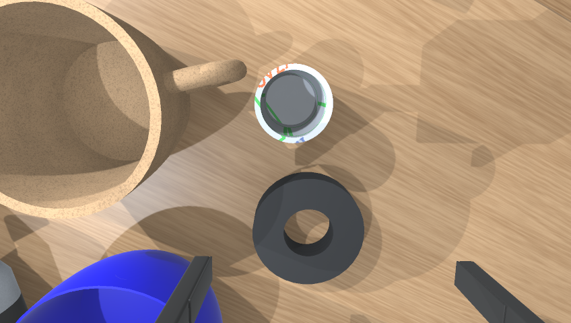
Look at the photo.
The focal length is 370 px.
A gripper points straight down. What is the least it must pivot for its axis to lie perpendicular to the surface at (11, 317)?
Roughly 87 degrees
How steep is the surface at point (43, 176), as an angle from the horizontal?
Roughly 87 degrees
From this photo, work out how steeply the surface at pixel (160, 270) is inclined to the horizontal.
Roughly 84 degrees
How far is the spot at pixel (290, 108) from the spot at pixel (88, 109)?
Roughly 127 millimetres
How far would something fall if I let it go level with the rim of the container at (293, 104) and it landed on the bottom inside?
Roughly 52 millimetres
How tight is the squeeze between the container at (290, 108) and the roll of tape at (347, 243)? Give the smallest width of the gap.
Roughly 29 millimetres
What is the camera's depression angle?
Roughly 78 degrees
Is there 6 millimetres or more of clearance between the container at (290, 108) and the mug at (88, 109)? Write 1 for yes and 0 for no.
1
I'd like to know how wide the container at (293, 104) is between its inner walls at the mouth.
Roughly 34 millimetres
